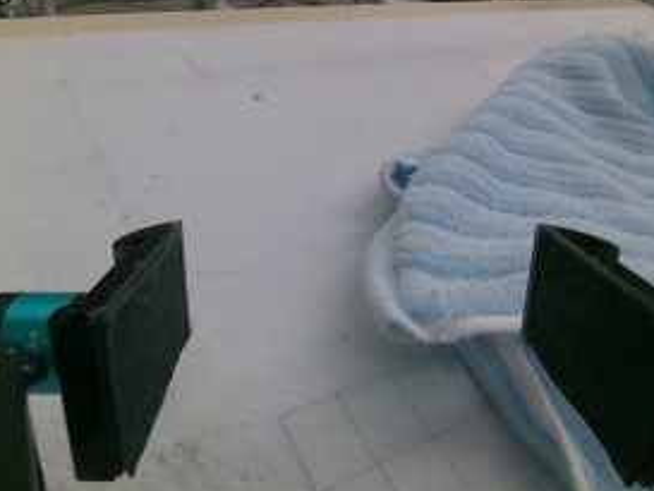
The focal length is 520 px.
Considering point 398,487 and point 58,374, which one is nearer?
point 58,374

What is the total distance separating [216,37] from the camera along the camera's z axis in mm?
329

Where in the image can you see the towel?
[566,185]

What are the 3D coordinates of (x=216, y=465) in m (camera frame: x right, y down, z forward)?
(-0.029, 0.059, 0.139)

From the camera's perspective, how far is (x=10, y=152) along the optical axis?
0.698ft

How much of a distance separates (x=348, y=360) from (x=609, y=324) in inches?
3.99

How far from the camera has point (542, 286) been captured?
0.095m

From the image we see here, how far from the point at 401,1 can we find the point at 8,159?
233.2 cm

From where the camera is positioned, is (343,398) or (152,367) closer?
(152,367)

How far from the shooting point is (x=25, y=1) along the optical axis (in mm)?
1599

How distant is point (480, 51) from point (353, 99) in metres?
0.148

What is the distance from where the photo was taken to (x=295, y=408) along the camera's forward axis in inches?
6.10

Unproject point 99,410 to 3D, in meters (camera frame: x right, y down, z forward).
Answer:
(-0.031, 0.022, 0.069)

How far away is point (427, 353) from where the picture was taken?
179 millimetres

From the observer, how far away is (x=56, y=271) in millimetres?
173

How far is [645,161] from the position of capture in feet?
0.755

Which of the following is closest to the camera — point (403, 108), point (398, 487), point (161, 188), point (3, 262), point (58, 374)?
point (58, 374)
